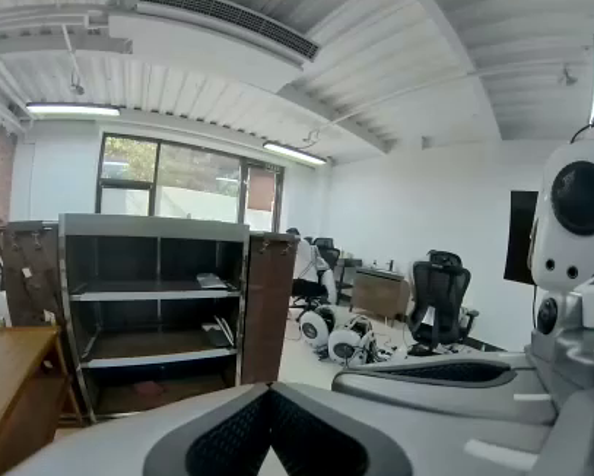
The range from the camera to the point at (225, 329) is 99.5 cm.
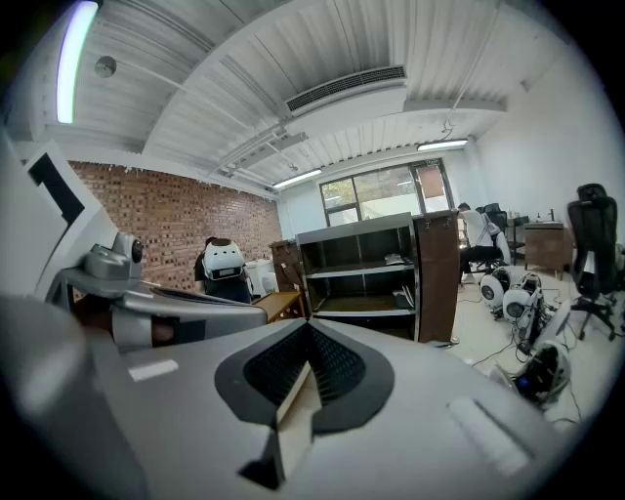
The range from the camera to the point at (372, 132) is 237.5 cm.
